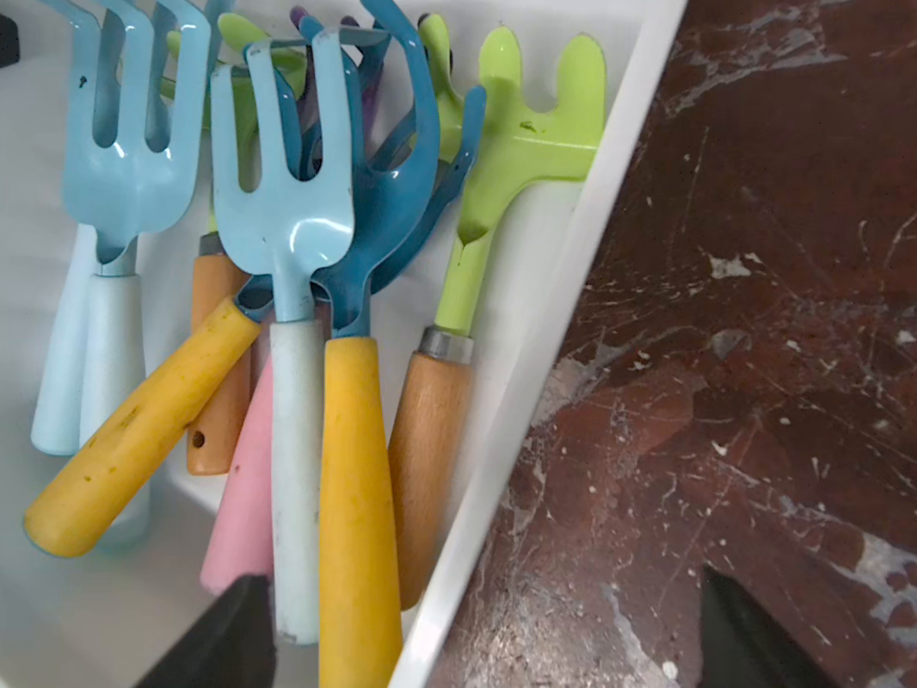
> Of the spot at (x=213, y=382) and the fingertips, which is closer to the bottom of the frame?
The fingertips are nearer the bottom of the frame than the spot at (x=213, y=382).
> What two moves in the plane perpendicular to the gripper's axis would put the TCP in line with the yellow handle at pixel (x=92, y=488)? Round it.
The gripper should go 13 centimeters left and 6 centimeters down.
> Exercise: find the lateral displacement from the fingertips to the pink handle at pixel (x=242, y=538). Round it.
Close to 8 centimeters left.
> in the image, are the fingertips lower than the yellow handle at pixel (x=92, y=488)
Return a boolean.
True.
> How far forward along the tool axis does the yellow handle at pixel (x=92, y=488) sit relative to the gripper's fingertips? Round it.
8 centimeters in the pointing direction.
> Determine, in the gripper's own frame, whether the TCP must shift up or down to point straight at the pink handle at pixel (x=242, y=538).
In gripper coordinates, pointing straight at the pink handle at pixel (x=242, y=538) requires the gripper to move down.
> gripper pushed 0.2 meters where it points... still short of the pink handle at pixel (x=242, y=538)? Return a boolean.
false
